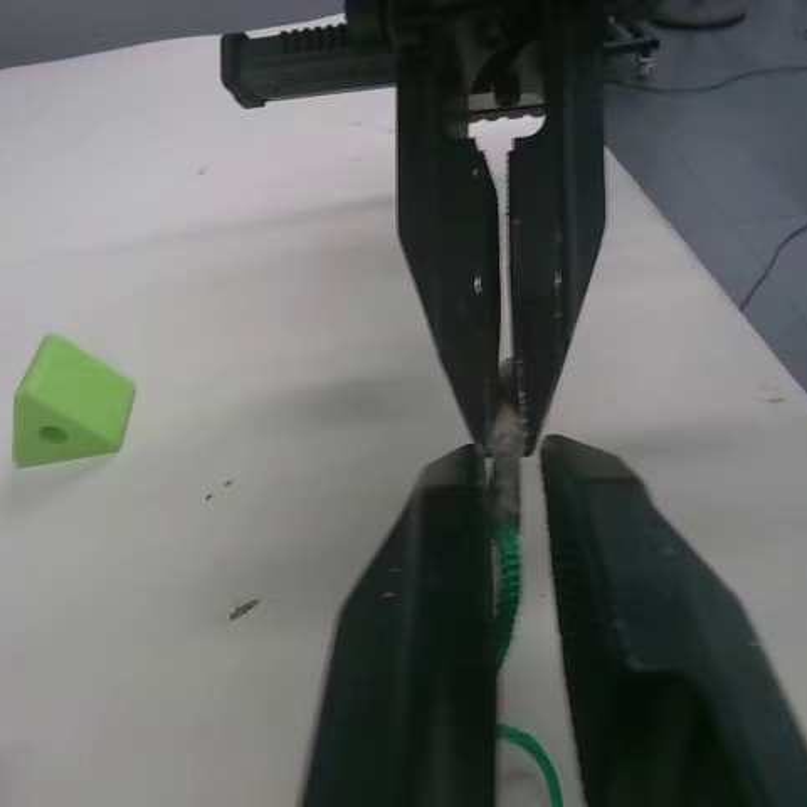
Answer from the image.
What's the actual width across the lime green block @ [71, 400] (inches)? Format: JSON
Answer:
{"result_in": 1.4}
